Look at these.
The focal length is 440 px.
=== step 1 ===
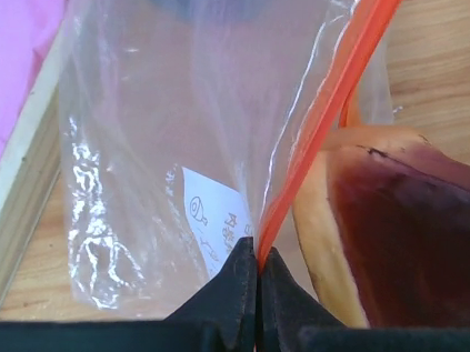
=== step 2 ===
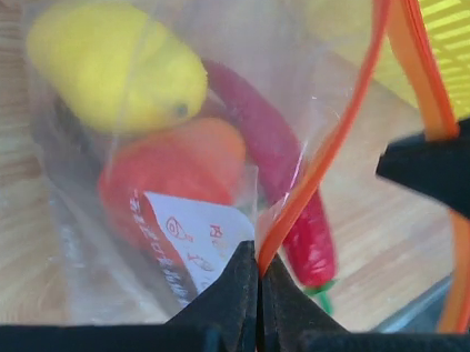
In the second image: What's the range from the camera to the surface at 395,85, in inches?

About 17.6 inches.

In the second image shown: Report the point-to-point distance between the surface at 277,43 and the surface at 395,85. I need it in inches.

Straight line: 5.7 inches.

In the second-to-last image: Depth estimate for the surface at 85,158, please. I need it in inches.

Somewhere near 13.0 inches.

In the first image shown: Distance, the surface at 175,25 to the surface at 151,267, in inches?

They're about 7.0 inches apart.

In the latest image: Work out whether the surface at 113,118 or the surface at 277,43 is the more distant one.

the surface at 277,43

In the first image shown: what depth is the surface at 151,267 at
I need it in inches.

12.5 inches.

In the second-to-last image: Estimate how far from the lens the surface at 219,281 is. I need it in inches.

Somewhere near 4.2 inches.

